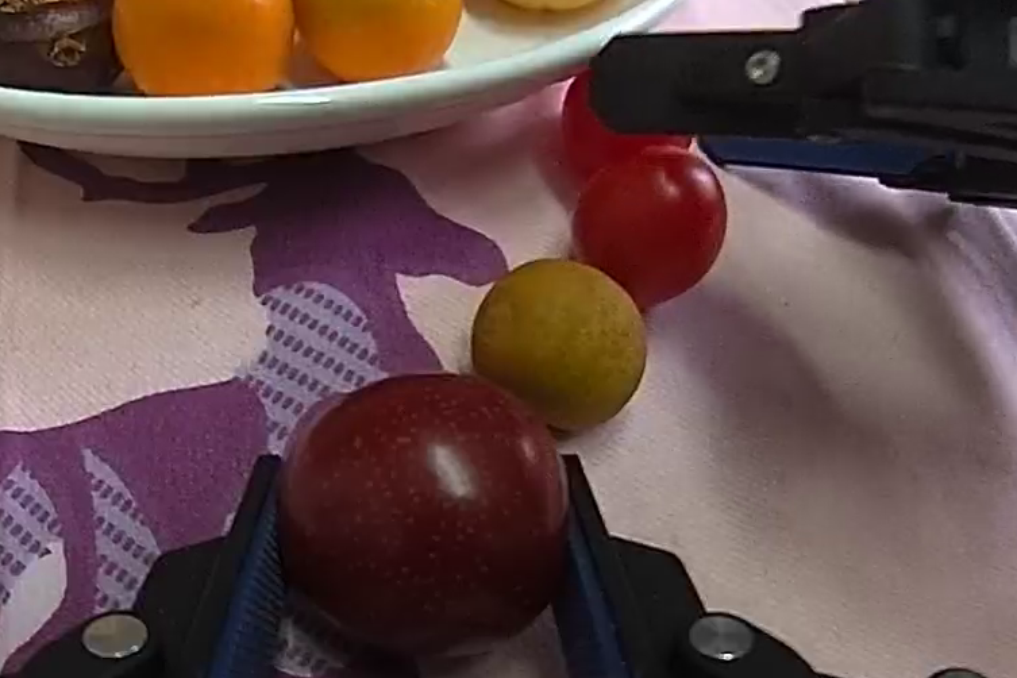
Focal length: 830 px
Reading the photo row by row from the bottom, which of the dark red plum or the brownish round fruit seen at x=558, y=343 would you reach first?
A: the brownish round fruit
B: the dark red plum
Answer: B
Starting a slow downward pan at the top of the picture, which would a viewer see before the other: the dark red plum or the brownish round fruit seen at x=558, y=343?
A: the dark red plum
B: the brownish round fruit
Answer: B
